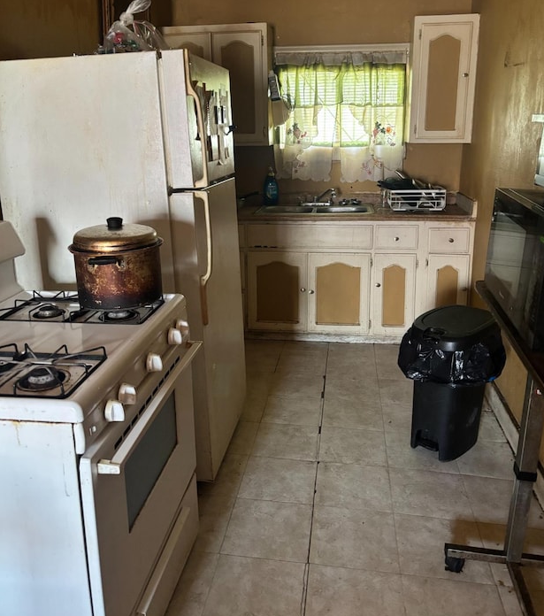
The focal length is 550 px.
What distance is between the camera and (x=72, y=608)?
1176 mm

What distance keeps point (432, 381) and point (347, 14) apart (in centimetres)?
277

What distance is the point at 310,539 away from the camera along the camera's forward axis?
6.58 feet

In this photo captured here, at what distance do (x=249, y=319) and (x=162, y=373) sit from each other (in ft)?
7.90

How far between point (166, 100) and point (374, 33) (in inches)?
99.7

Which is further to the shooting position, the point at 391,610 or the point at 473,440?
the point at 473,440

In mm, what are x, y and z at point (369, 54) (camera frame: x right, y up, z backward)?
(669, 1743, -3793)

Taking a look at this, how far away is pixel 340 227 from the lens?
3.61 metres

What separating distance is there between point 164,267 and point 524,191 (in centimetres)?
129

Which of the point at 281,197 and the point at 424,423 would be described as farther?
the point at 281,197

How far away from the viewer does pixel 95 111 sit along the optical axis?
6.14ft

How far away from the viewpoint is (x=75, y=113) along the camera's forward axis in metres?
1.88

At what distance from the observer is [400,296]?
3680 millimetres

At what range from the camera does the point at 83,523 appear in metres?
1.12

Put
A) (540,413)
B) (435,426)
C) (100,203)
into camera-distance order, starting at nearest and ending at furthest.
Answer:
1. (540,413)
2. (100,203)
3. (435,426)

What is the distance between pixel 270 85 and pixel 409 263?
4.93 ft

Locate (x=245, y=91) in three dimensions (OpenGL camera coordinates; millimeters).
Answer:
(-178, 1445, -3682)

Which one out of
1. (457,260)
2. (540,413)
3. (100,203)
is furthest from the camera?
(457,260)

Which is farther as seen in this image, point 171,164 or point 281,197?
point 281,197

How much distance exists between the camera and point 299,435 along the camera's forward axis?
8.83 feet

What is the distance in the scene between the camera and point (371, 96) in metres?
3.83

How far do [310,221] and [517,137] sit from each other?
4.55 ft

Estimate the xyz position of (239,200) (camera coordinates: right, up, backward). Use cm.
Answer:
(-24, 78, -400)
